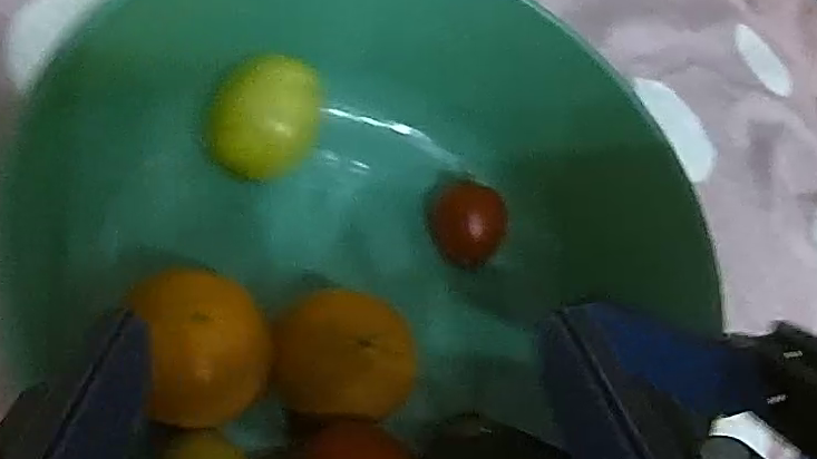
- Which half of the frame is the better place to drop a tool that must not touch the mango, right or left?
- right
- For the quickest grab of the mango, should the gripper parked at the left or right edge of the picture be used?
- left
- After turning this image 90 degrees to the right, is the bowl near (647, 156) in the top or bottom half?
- bottom
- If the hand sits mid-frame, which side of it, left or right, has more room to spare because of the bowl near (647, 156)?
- left
